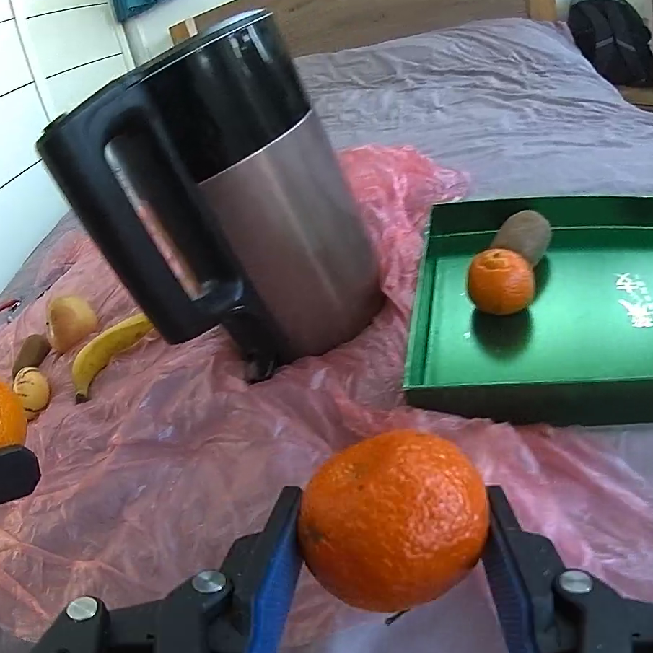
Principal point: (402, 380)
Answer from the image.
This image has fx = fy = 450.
(1) The camera defines the axes x right, y down, z forward. What's the position of the kettle relative to it in m?
Solution: (-0.106, -0.116, 0.207)
